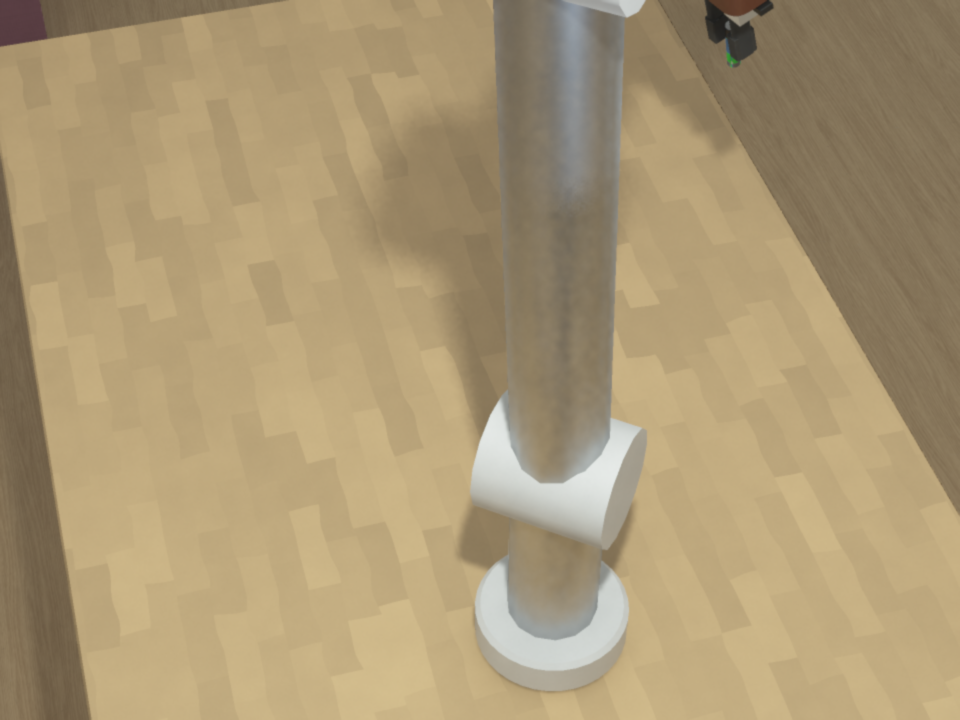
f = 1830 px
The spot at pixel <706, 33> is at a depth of 302 cm.
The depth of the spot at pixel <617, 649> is 136 cm.
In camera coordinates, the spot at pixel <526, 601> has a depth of 132 cm.
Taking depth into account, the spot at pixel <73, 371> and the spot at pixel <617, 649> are 54 cm apart.
